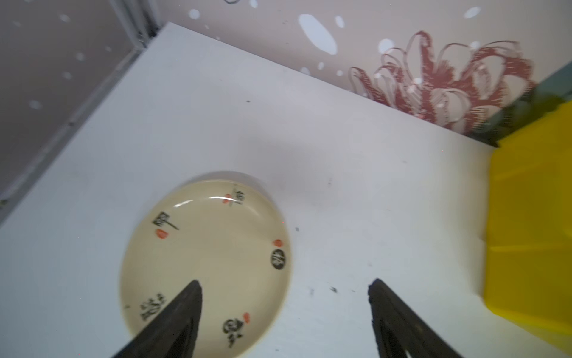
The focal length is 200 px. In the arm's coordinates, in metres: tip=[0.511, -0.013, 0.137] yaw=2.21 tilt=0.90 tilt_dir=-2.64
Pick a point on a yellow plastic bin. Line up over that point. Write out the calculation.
Yellow plastic bin: at (521, 296)
Spot straight below the gripper: (265, 278)
Offset right in the image ≈ 0.247 m
Offset up in the image ≈ -0.014 m
Image right, in the arm's axes = (cos(yaw), sin(yaw)) = (cos(2.21), sin(2.21)) = (-0.597, 0.803)
Image up, in the arm's axes = (-sin(yaw), cos(yaw)) = (-0.803, -0.597)
Move = offset right · image right + offset up · image up = 0.247 · (-0.597, 0.803) + (-0.014) · (-0.803, -0.597) = (-0.136, 0.207) m
Target = tip + move = (0.511, -0.013) + (-0.136, 0.207) = (0.375, 0.194) m
Distance to move = √((-0.136)² + 0.207²) = 0.248 m
Already lined up (within 0.02 m)? 0.248 ≥ 0.02, so no
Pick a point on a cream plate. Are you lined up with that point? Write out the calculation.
Cream plate: at (211, 235)
Spot straight below the gripper: (265, 278)
Offset right in the image ≈ -0.056 m
Offset up in the image ≈ 0.038 m
Image right, in the arm's axes = (cos(yaw), sin(yaw)) = (cos(2.21), sin(2.21)) = (-0.597, 0.803)
Image up, in the arm's axes = (-sin(yaw), cos(yaw)) = (-0.803, -0.597)
Move = offset right · image right + offset up · image up = -0.056 · (-0.597, 0.803) + 0.038 · (-0.803, -0.597) = (0.003, -0.068) m
Target = tip + move = (0.511, -0.013) + (0.003, -0.068) = (0.514, -0.081) m
Distance to move = √(0.003² + (-0.068)²) = 0.068 m
Lined up (within 0.02 m)? 0.068 ≥ 0.02, so no
